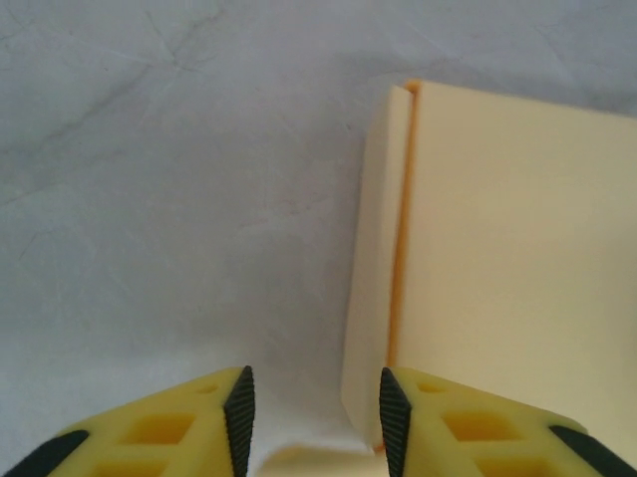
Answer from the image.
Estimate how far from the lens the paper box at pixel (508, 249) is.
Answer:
About 4.6in.
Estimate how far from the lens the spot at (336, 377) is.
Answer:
About 5.7in.
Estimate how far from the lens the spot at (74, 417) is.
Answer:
About 5.2in.
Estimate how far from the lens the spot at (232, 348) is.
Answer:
About 5.5in.
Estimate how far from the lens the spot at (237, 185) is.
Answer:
About 5.7in.
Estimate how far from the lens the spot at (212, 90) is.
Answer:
About 5.7in.
